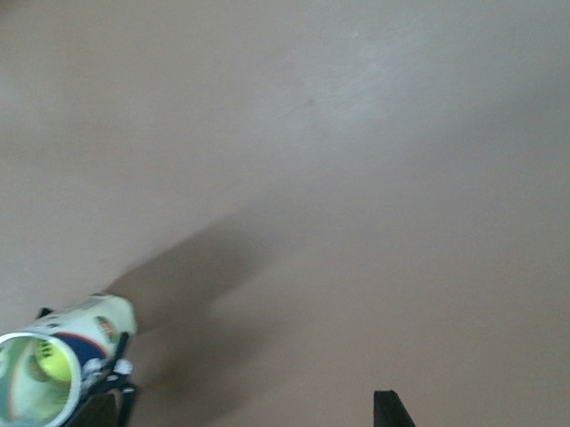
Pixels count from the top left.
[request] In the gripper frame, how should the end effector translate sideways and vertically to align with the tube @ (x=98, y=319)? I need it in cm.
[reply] left by 14.9 and down by 3.9
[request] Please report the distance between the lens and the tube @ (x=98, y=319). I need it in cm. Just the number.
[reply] 39.8
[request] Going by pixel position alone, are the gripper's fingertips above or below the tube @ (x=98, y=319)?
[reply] below
